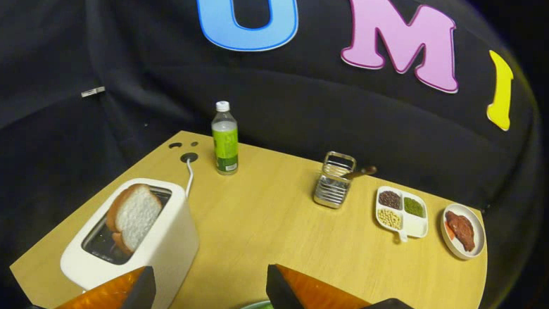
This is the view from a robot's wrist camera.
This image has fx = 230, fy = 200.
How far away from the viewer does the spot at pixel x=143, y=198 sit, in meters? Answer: 0.257
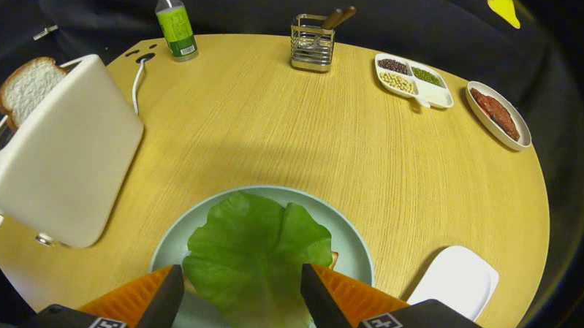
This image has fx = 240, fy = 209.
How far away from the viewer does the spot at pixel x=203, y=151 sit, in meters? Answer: 0.303
